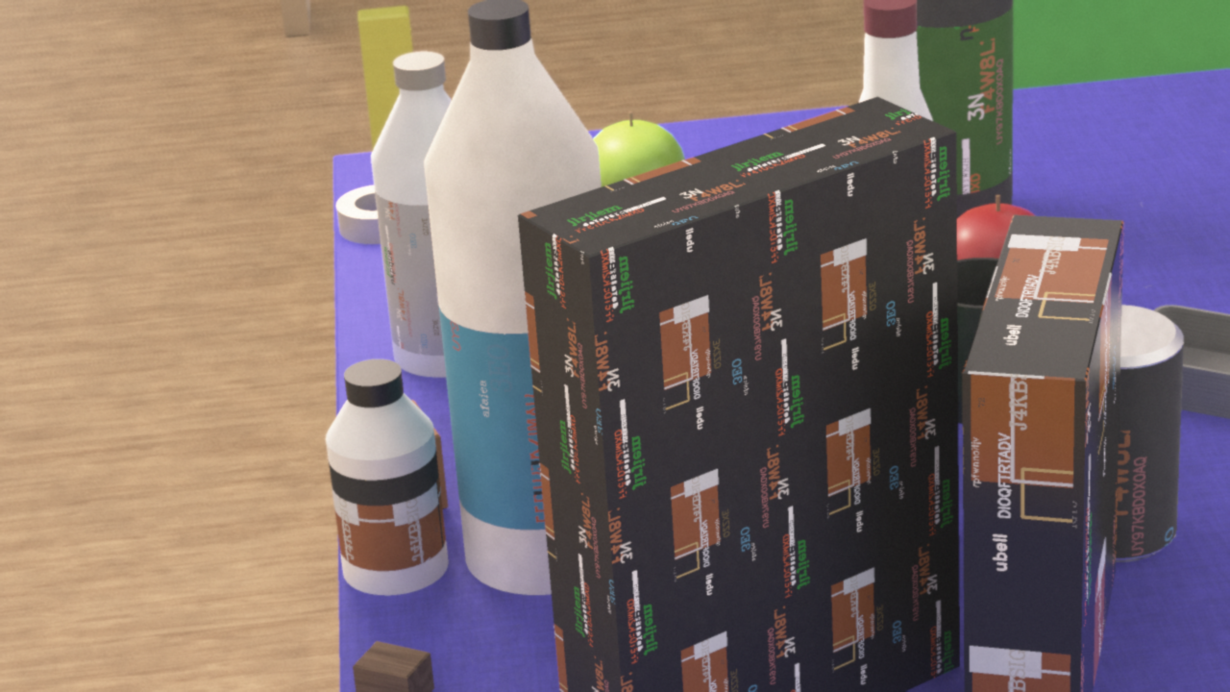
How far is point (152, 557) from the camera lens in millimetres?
3282

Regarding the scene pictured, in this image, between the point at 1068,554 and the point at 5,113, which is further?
the point at 5,113

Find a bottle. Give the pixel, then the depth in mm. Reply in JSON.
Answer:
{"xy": [385, 484], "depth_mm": 1401}

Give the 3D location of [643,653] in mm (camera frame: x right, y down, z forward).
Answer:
(13, 138, 1213)

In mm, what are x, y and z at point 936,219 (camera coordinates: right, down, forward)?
(145, -57, 1219)

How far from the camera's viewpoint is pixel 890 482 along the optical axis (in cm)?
126.3

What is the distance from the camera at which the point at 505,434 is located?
1.380 metres

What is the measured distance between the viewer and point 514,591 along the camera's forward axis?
1425mm

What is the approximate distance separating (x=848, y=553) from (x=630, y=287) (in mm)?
206

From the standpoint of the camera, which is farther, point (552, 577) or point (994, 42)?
point (994, 42)

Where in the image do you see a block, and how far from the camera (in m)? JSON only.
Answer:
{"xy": [393, 670], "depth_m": 1.327}

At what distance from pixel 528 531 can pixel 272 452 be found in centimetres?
213.1

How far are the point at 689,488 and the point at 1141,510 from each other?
315 millimetres

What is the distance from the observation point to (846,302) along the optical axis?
1206 mm

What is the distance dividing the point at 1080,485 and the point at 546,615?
12.98 inches

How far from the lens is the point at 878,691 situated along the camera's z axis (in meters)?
1.311

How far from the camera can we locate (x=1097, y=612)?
4.301 ft

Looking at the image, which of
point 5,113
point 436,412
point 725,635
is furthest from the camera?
point 5,113

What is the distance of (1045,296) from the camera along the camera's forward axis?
1244 mm
